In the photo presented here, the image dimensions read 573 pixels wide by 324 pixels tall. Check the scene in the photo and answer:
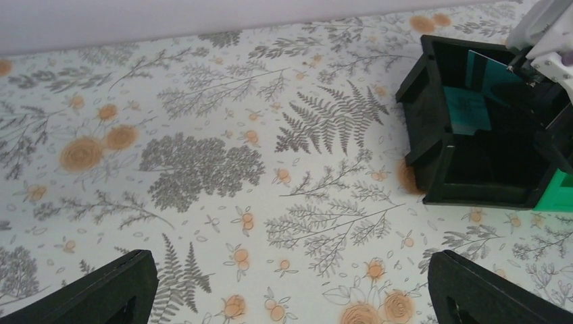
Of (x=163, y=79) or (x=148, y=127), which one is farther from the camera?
(x=163, y=79)

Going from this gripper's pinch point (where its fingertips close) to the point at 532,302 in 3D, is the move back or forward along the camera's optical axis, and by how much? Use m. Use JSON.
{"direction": "back", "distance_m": 0.036}

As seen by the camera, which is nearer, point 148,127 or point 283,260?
point 283,260

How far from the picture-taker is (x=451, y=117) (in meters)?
0.352

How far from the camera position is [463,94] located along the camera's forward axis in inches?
14.40

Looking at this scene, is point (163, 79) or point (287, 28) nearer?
point (163, 79)

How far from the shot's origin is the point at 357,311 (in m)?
0.269

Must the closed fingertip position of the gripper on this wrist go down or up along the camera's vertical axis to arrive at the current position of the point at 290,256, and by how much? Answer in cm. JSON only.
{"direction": "down", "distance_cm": 5.8}

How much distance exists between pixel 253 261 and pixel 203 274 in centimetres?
4.7

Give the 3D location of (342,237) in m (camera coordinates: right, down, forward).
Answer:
(0.056, 0.078, 0.297)

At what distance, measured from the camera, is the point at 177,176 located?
12.01 inches

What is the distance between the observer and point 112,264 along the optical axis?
78 mm

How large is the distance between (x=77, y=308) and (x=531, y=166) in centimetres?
37.9

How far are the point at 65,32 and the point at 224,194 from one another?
0.275 m

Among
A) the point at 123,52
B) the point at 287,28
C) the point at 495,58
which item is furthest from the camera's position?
the point at 287,28

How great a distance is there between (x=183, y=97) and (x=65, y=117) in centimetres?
12.7

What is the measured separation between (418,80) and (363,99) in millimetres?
71

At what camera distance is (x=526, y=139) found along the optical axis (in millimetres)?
305

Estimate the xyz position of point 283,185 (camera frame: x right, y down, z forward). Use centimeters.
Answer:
(-0.5, 2.7, 31.4)

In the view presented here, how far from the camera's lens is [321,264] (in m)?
0.284

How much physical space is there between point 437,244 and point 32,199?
0.407m

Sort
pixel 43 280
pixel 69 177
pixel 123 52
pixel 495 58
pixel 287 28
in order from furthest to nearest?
pixel 287 28
pixel 123 52
pixel 495 58
pixel 69 177
pixel 43 280

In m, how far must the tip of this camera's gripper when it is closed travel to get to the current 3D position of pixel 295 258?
0.198

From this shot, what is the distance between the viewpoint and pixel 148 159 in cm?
30.9

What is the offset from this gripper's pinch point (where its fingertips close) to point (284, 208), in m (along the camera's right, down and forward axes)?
(-0.005, 0.014, 0.208)

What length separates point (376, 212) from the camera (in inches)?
12.29

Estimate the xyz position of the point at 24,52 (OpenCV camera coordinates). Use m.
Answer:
(-0.317, -0.131, 0.349)
